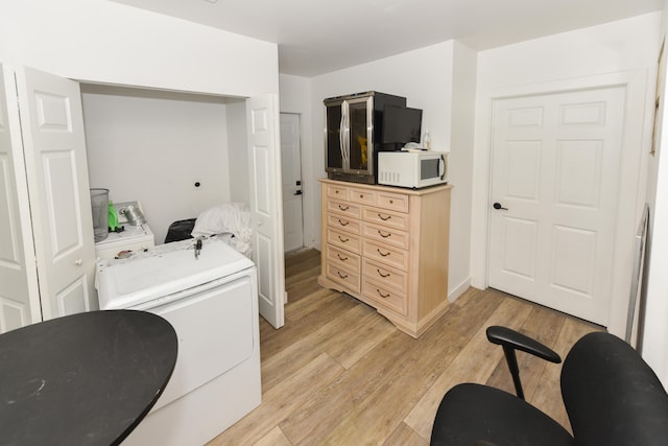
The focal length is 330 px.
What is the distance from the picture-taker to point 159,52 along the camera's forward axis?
2.29m

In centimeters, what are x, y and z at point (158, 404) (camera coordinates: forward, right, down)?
(159, -85, 87)

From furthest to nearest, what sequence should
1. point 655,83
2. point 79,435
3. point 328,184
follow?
point 328,184, point 655,83, point 79,435

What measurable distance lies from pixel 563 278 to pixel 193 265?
3.13 m

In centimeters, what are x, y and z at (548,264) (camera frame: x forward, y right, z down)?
(311, 201, 39)

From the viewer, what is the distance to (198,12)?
88.5 inches

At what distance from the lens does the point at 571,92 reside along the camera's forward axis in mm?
2762

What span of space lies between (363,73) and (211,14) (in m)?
1.78

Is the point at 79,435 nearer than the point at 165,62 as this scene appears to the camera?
Yes

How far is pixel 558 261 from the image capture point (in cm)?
304

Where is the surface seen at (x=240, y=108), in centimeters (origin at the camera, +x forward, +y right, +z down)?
(358, -101, -124)

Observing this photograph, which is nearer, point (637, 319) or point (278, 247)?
point (637, 319)

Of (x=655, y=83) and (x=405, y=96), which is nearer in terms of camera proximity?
(x=655, y=83)

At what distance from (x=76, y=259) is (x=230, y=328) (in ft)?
3.30

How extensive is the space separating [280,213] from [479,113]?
2.20m

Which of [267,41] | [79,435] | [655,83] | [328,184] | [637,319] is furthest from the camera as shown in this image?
[328,184]

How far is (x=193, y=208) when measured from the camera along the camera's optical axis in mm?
3734

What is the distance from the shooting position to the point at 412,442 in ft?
5.91

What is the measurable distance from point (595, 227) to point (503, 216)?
2.45ft

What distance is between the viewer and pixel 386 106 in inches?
111

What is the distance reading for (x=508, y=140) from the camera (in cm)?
319

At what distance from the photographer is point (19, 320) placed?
1.69 meters

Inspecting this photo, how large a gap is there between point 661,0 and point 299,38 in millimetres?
2490
